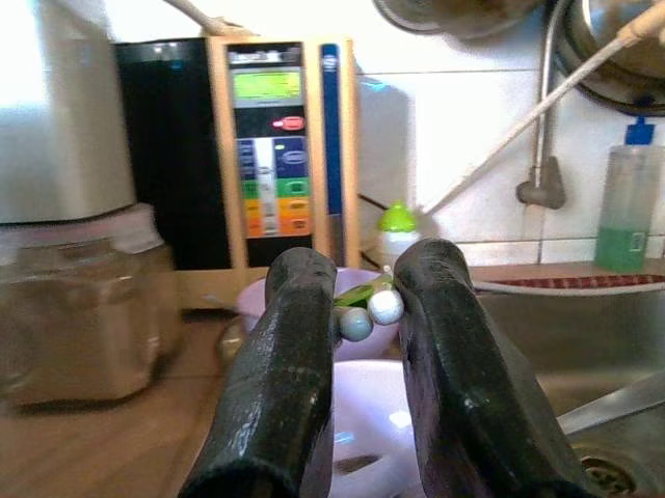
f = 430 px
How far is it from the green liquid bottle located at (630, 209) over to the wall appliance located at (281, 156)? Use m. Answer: roughly 0.475 m
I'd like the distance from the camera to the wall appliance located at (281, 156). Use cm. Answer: roughly 41.1 cm
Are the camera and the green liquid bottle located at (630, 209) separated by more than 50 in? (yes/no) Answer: no
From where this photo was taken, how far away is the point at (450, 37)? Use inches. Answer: roughly 21.4 in
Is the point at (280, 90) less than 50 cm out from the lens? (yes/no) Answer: yes
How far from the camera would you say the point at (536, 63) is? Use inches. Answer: roughly 21.7 in
